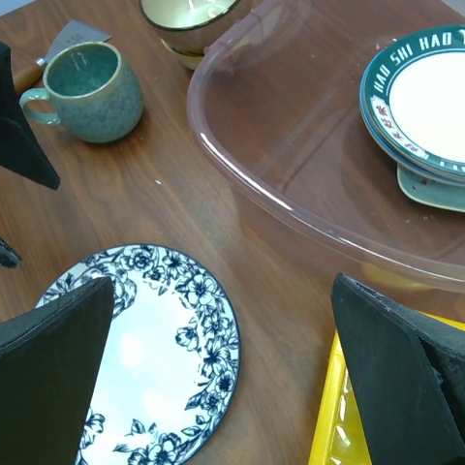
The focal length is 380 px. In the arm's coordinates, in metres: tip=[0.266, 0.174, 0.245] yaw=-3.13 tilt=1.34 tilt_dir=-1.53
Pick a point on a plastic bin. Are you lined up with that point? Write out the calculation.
Plastic bin: pixel (294, 223)
Where the gripper would land if it went straight down: (250, 368)
Offset right in the picture ≈ 0.038 m
Offset up in the picture ≈ 0.066 m
Picture right, in the arm's axes = (cos(yaw), sin(yaw)) = (cos(-3.13), sin(-3.13)) = (-1.000, -0.012)
Picture up, in the arm's axes = (-sin(yaw), cos(yaw)) = (0.012, -1.000)
Move = offset right · picture right + offset up · picture up = 0.038 · (-1.000, -0.012) + 0.066 · (0.012, -1.000) = (-0.037, -0.066) m
Target = tip + move = (0.266, 0.174) + (-0.037, -0.066) = (0.229, 0.108) m
Distance to move = √((-0.037)² + (-0.066)²) = 0.076 m
Lined up (within 0.02 m)? 0.076 ≥ 0.02, so no
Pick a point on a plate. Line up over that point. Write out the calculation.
Plate: pixel (150, 350)
Where the gripper would land if it went straight down: (250, 368)
Offset right in the picture ≈ -0.096 m
Offset up in the picture ≈ 0.016 m
Picture right, in the arm's axes = (cos(yaw), sin(yaw)) = (cos(-3.13), sin(-3.13)) = (-1.000, -0.012)
Picture up, in the arm's axes = (-sin(yaw), cos(yaw)) = (0.012, -1.000)
Move = offset right · picture right + offset up · picture up = -0.096 · (-1.000, -0.012) + 0.016 · (0.012, -1.000) = (0.096, -0.015) m
Target = tip + move = (0.266, 0.174) + (0.096, -0.015) = (0.362, 0.159) m
Distance to move = √(0.096² + (-0.015)²) = 0.097 m
Lined up before the move (within 0.02 m)? 0.097 ≥ 0.02, so no
